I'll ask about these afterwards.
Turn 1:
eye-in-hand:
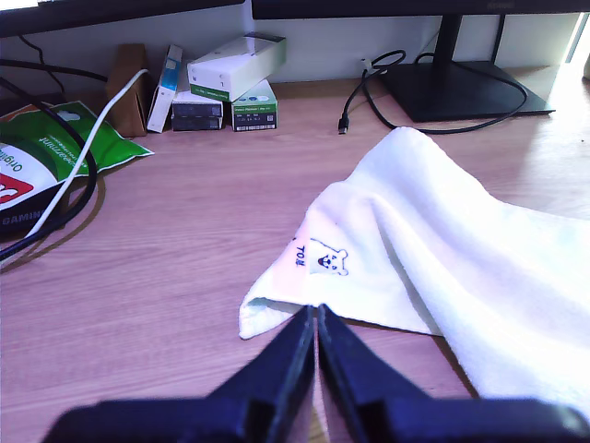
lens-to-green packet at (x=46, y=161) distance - 371 mm.
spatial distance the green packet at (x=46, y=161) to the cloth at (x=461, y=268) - 355 mm.
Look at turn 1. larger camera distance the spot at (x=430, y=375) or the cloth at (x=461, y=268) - The cloth at (x=461, y=268).
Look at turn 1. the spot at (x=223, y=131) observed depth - 460 mm.
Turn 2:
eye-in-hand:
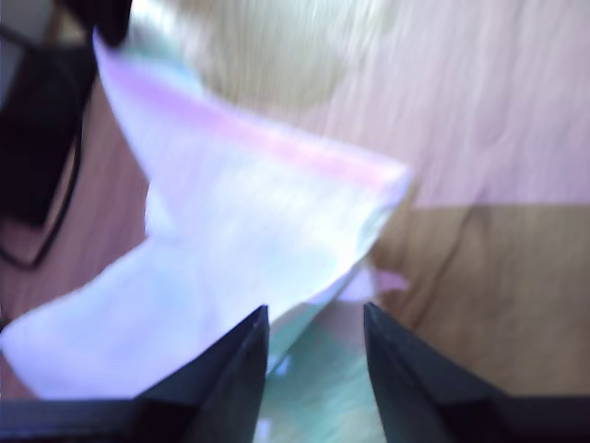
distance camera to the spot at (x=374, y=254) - 176 mm.
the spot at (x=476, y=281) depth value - 150 mm.
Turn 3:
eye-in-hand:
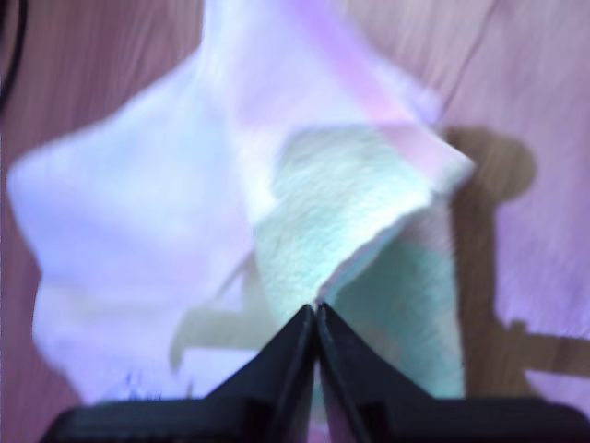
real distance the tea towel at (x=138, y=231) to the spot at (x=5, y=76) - 185 mm.
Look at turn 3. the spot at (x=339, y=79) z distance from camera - 188 mm.
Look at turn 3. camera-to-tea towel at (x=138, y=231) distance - 234 mm.
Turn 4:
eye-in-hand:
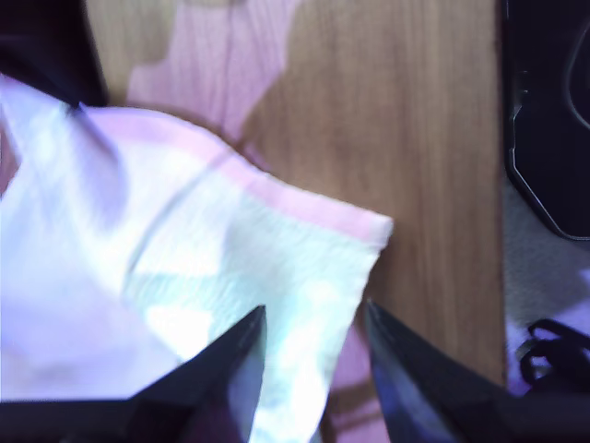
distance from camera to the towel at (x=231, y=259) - 191 mm.
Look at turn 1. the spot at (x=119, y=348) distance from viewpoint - 247 mm.
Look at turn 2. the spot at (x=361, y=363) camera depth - 165 mm.
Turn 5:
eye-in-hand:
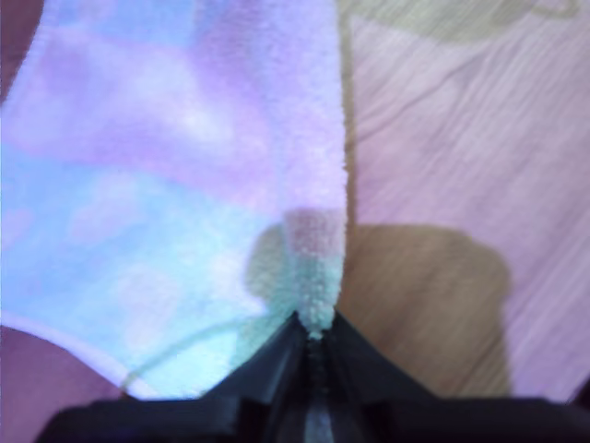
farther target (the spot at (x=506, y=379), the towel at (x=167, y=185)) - The towel at (x=167, y=185).
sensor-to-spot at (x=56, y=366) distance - 177 mm.
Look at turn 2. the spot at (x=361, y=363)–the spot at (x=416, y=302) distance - 32 mm.
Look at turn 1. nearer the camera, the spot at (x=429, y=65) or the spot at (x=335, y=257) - The spot at (x=335, y=257).
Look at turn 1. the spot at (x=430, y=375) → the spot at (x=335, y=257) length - 94 mm.
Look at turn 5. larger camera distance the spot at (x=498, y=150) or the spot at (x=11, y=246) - The spot at (x=11, y=246).
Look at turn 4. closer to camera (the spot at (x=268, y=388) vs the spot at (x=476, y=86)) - The spot at (x=476, y=86).
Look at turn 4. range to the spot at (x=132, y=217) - 211 mm.
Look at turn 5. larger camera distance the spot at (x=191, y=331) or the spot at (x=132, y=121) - The spot at (x=132, y=121).
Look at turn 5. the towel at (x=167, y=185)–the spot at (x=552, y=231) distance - 152 mm.
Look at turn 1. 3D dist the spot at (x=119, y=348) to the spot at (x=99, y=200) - 164 mm.
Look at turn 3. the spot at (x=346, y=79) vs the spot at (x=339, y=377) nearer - The spot at (x=339, y=377).
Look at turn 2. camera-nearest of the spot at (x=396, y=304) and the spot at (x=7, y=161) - The spot at (x=396, y=304).
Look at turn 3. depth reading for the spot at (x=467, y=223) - 165 mm.
